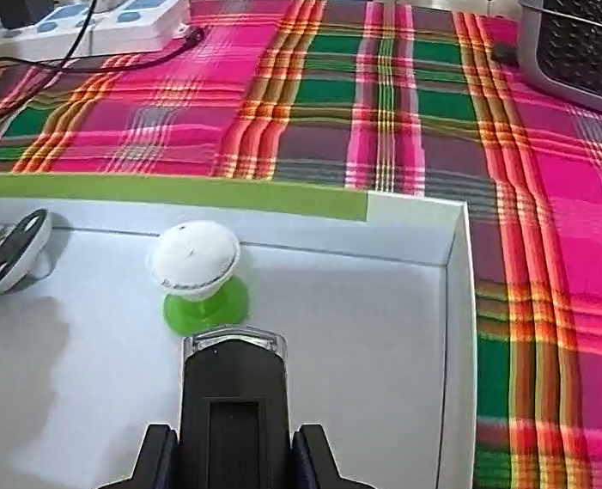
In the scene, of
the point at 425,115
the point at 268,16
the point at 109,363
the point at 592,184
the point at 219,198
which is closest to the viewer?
the point at 109,363

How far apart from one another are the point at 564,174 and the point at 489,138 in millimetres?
48

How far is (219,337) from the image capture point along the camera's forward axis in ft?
0.408

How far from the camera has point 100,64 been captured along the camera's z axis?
14.75 inches

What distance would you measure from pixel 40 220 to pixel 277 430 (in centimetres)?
15.6

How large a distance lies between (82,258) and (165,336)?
62 mm

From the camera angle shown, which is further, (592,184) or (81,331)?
(592,184)

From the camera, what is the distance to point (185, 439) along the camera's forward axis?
0.348ft

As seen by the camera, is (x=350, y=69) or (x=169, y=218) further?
(x=350, y=69)

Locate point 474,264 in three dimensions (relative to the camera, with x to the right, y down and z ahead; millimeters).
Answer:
(74, 7, 218)

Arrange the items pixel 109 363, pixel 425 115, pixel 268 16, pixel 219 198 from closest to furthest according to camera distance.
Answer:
1. pixel 109 363
2. pixel 219 198
3. pixel 425 115
4. pixel 268 16

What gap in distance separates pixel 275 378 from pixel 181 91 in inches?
10.24

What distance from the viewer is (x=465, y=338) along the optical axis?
15.9cm

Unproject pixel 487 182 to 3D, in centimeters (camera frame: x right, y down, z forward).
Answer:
(9.3, -3.2, 25.2)

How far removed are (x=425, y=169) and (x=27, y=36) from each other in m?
0.350

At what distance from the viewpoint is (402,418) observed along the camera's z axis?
16.8 centimetres

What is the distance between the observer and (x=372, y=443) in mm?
162

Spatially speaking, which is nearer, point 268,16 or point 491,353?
point 491,353

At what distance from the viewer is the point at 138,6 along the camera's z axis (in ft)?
1.308

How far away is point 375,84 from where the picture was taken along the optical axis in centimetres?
33.0

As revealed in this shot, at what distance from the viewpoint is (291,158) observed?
0.267 m

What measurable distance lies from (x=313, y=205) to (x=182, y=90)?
0.173m

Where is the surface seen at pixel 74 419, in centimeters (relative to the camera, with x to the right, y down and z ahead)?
(-8.0, 6.2, 16.9)
